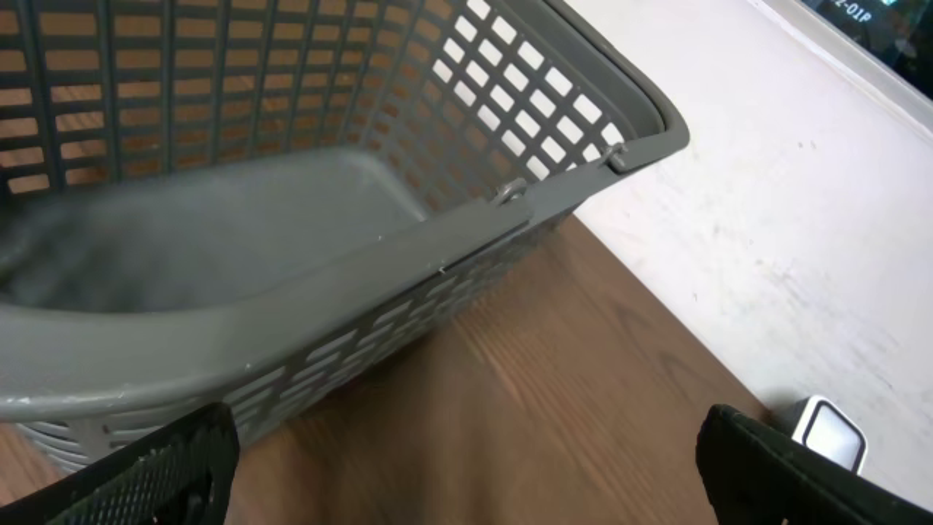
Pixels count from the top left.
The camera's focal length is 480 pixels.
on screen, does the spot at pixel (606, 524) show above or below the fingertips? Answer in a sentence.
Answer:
The spot at pixel (606, 524) appears below the fingertips in the 2D image.
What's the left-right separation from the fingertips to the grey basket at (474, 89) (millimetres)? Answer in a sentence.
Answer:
Laterally, the grey basket lies away from the gripper tips by 4 millimeters right.
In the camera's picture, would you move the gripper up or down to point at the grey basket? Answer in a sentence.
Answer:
The gripper, to aim squarely at the grey basket, must move in the image up.
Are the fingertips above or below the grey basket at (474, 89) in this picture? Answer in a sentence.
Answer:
The fingertips appear below the grey basket at (474, 89) in the picture.
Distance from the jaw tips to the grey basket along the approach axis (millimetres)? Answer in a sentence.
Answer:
Along the tool axis, the grey basket sits beyond the tool tip by 395 millimeters.
